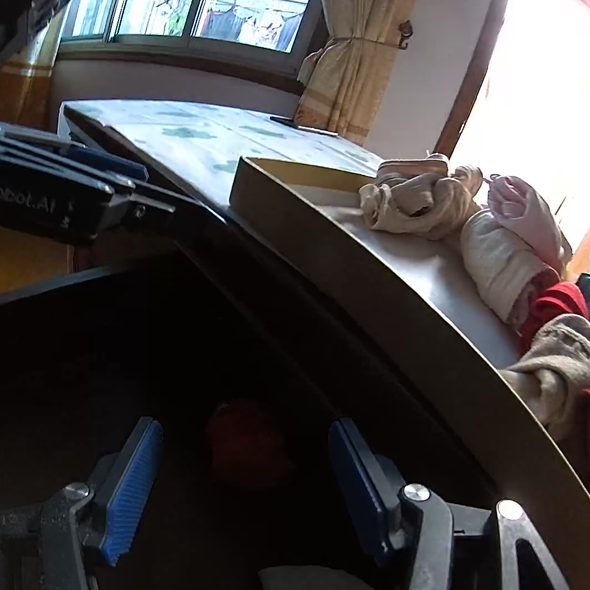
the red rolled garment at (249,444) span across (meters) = 0.054
